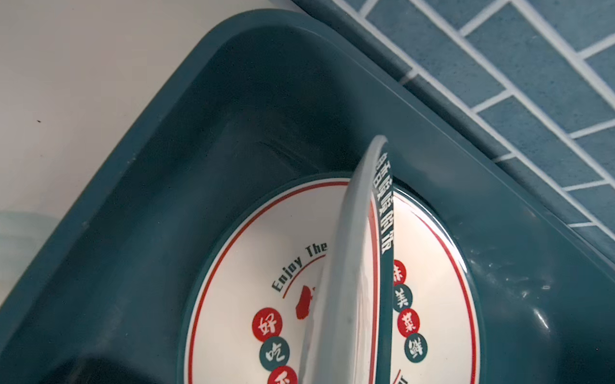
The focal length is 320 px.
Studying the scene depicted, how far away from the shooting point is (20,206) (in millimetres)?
167

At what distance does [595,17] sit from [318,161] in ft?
0.581

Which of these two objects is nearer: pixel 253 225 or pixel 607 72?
pixel 253 225

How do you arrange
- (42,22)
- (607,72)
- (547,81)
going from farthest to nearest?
(547,81) > (607,72) > (42,22)

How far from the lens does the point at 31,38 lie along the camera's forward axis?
185 mm

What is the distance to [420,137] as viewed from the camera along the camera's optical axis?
19.3cm

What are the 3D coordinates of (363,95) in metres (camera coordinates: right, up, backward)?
(0.031, 0.049, -0.184)

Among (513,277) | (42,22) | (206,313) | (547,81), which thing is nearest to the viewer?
(206,313)

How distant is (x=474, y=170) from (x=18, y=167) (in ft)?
0.839

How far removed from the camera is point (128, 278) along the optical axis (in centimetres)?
17.0

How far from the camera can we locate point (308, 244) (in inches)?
7.85

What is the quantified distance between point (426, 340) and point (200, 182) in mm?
177

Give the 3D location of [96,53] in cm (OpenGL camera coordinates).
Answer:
(-12.6, 7.7, -19.6)

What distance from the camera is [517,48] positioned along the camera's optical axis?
0.225 meters

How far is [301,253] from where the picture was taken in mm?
198

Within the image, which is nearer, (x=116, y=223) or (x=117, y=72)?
(x=116, y=223)

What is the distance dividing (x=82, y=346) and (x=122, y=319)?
0.066 ft

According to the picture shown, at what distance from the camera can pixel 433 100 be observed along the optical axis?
29.6 cm

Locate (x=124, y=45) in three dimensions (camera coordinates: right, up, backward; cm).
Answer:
(-11.3, 8.3, -20.3)

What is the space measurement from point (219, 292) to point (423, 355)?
142 millimetres

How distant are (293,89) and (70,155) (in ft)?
0.425

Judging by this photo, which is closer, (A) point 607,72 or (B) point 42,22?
(B) point 42,22

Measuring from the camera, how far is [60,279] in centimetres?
11.2
